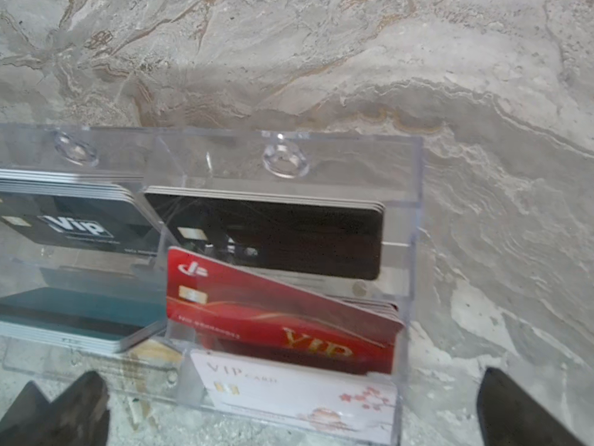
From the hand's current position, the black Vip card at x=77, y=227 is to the left.
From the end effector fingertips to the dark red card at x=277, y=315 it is 2 in.
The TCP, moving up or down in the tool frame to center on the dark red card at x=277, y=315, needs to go 1 in down.
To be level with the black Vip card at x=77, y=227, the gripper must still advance 3 in.
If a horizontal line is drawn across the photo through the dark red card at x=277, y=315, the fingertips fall below it.
